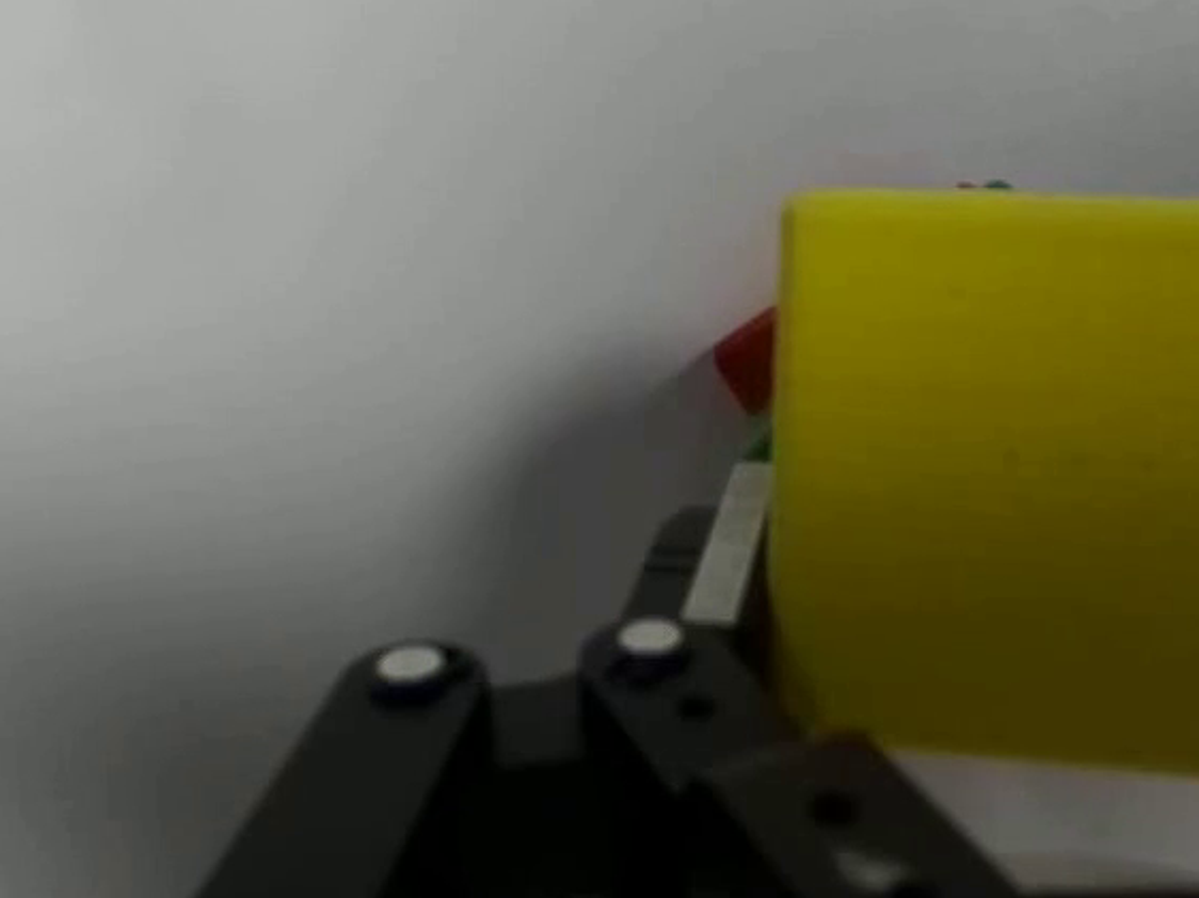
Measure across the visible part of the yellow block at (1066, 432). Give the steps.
Physical span ~ 5.3 cm
Edges: (1046, 757), (1082, 199)
Span in pixels = sqrt((1082 - 1046)**2 + (757 - 199)**2) = 559 px
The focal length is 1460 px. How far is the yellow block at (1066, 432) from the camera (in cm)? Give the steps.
Distance from the camera = focal length * physical span / span in pixels = 1460 * 5.3 / 559 = 13.8 cm
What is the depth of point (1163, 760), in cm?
13.7
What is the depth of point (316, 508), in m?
0.285
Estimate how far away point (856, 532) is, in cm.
14.1
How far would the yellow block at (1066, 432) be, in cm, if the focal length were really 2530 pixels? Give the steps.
Distance from the camera = focal length * physical span / span in pixels = 2530 * 5.3 / 559 = 24.0 cm
